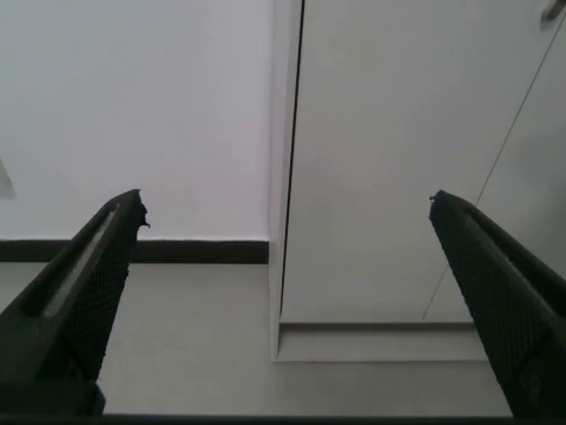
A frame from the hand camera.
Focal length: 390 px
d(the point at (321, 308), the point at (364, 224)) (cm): 17.3
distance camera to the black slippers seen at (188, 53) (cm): Not found.
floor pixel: (177, 319)
